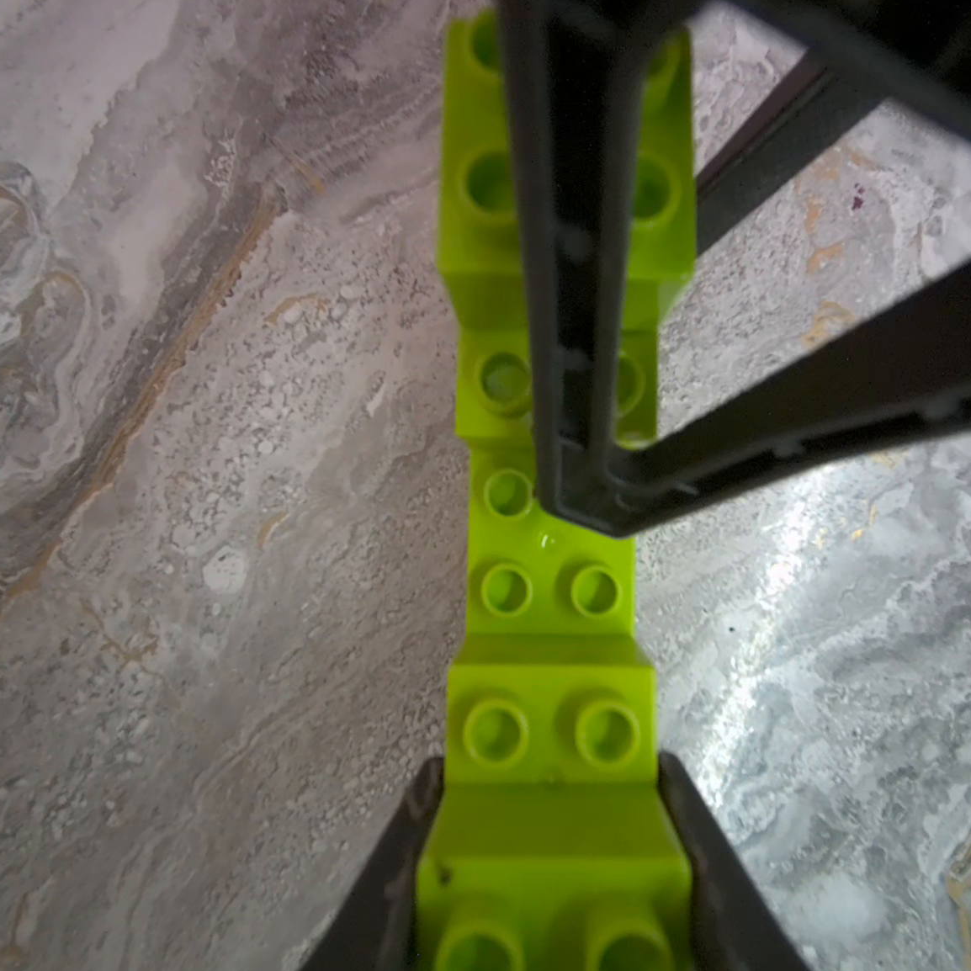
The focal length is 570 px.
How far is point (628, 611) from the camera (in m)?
0.100
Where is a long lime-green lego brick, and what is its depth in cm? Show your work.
Pixel: (555, 878)
Edges: (416, 878), (691, 878)
Size in the image = 691 - 416 = 275 px
Actual size ~ 3.1 cm
Depth = focal length * actual size / size in the image = 570 * 3.1 / 275 = 6.4 cm
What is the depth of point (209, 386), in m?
0.141
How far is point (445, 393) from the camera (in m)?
0.146
